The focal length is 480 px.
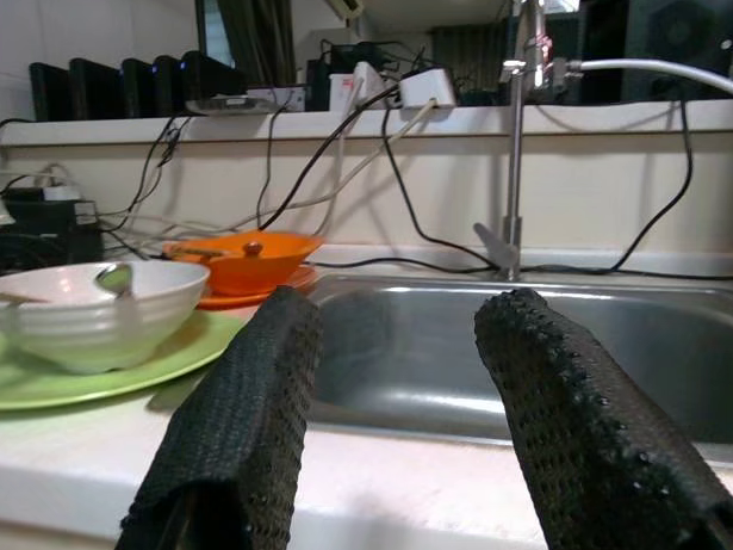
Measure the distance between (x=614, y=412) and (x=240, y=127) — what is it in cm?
75.5

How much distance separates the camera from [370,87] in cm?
70.1

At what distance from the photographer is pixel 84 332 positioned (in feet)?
1.05

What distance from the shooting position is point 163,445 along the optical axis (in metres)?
0.06

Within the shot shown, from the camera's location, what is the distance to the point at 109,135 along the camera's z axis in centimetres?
80.4

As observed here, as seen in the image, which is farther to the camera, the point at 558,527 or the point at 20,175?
the point at 20,175

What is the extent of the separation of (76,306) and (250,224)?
47.1 cm

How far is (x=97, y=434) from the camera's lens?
0.29 m

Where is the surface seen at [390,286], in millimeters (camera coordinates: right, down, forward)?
(32, 16, 643)

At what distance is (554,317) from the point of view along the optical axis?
0.281 feet

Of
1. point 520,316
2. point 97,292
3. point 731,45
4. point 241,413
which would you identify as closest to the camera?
point 241,413

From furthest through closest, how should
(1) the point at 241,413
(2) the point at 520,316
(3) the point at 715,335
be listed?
(3) the point at 715,335
(2) the point at 520,316
(1) the point at 241,413

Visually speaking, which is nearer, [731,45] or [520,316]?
[520,316]

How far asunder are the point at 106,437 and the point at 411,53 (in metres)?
0.66

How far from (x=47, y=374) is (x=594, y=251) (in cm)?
66.1

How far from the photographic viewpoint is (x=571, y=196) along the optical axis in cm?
67.1

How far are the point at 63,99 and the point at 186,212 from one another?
35.0 centimetres

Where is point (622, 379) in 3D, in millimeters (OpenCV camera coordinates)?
(37, 15, 69)

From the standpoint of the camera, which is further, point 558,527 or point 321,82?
point 321,82

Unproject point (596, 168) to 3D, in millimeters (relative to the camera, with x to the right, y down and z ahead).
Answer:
(319, -147, 654)

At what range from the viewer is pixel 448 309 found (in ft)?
2.09

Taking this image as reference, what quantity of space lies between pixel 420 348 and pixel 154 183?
1.779 ft

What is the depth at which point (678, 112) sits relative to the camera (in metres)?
0.60
